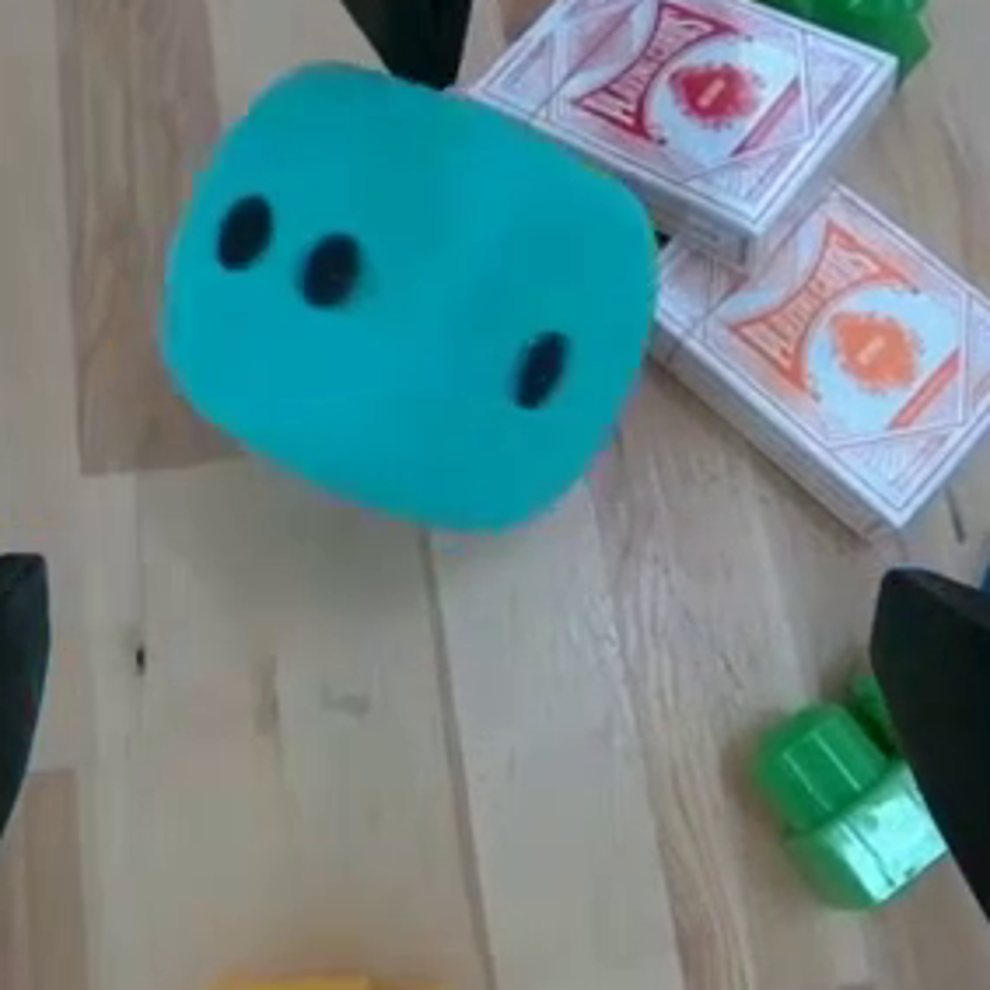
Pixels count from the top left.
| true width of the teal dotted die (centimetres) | 10.0 |
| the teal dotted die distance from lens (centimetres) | 22.1 |
